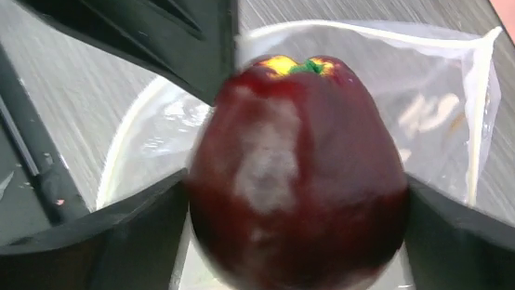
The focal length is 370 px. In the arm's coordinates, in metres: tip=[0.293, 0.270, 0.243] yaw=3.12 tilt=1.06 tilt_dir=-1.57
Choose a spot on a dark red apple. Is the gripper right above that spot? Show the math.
Dark red apple: pixel (297, 183)
Spot straight below the gripper: (292, 180)
Offset right in the image ≈ 0.004 m
Offset up in the image ≈ -0.004 m
Image right, in the arm's axes = (cos(yaw), sin(yaw)) = (cos(3.12), sin(3.12)) = (-1.000, 0.022)
Image up, in the arm's axes = (-sin(yaw), cos(yaw)) = (-0.022, -1.000)
Move = offset right · image right + offset up · image up = 0.004 · (-1.000, 0.022) + (-0.004) · (-0.022, -1.000) = (-0.004, 0.004) m
Target = tip + move = (0.293, 0.270) + (-0.004, 0.004) = (0.289, 0.274) m
Length of the move = √((-0.004)² + 0.004²) = 0.006 m
Lined up (within 0.02 m)? 0.006 < 0.02, so yes
